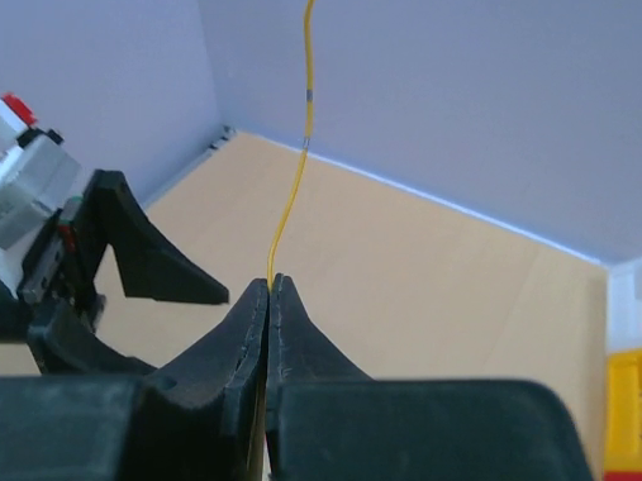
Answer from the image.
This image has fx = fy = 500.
1. At what distance from the camera does the point at x=423, y=366 appear in inches?
21.7 inches
2. How far apart are the point at x=310, y=200 and the point at x=561, y=347 in real space, point to point in inches?
14.6 inches
3. How much distance lies between the point at x=531, y=222 and the point at x=376, y=37, point to point in inches?
12.1 inches
4. How far is the point at x=194, y=19 from the point at x=423, y=366 in inches?
23.2 inches
5. Guess how far the point at x=310, y=200 is from the lens. (in inches)
28.9 inches
6. Where along the depth axis is the point at x=531, y=222, counting from the camera in inches?
26.0 inches
7. How far from the camera would you say the point at x=561, y=347 is in inches?
22.1 inches
